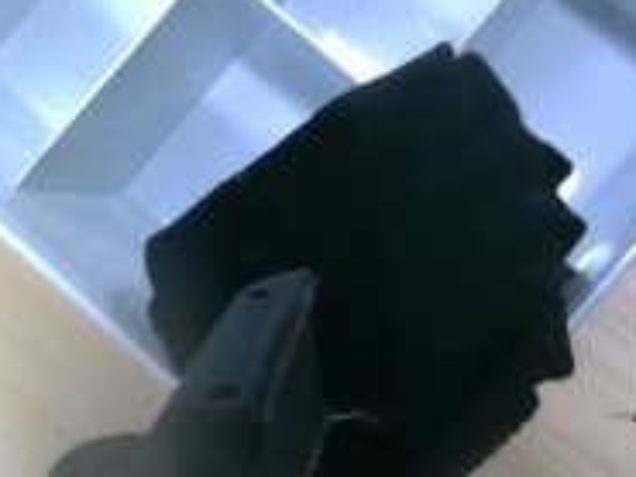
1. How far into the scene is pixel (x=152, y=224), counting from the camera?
24.3 cm.
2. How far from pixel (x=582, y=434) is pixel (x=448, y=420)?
11.3 cm.
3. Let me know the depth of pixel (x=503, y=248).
13.6 cm.
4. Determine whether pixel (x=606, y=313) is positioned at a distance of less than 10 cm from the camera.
No.
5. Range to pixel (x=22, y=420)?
25.4 cm.
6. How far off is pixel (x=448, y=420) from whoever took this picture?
13.5 cm.
